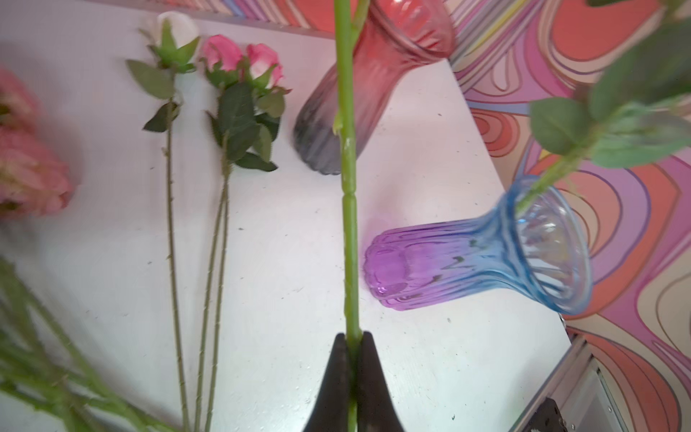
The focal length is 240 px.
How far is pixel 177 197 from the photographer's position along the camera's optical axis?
274 mm

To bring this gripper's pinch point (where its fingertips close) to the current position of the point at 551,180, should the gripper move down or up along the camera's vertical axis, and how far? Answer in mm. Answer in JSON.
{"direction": "up", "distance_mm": 72}

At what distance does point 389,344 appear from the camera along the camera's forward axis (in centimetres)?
33.8

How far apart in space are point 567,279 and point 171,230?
1.235 feet

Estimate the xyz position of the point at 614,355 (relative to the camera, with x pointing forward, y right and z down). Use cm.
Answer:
(52.1, 57.6, 29.0)

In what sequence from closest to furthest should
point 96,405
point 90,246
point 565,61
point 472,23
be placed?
1. point 96,405
2. point 90,246
3. point 565,61
4. point 472,23

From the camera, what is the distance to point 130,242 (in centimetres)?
24.4

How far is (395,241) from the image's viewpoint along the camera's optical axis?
30.0cm

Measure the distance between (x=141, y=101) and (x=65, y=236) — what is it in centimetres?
15.8

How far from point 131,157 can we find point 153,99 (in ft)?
0.25

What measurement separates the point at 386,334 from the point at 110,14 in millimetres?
526

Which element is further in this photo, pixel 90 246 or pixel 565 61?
pixel 565 61

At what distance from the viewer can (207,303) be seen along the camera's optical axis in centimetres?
25.8

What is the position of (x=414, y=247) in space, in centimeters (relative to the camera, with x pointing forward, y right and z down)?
(27.1, 7.4, 3.8)

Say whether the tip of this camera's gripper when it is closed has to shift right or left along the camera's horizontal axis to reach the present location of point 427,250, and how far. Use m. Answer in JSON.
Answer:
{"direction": "right", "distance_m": 0.085}

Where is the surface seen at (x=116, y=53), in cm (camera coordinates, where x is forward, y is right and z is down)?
(29.0, -27.8, -17.8)

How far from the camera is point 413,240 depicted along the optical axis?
0.904ft

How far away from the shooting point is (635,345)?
49.0 centimetres

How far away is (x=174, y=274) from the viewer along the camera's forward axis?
0.827 feet

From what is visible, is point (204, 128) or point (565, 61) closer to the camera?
point (204, 128)

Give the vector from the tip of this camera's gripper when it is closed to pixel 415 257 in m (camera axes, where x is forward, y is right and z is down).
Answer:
(0.174, 0.075, -0.004)

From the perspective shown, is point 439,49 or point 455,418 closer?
point 439,49

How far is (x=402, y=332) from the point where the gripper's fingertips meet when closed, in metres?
0.29

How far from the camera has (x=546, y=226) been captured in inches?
8.57

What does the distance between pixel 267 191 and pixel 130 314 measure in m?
0.18

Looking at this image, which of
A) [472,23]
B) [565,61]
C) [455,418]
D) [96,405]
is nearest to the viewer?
[96,405]

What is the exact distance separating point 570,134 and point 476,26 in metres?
0.62
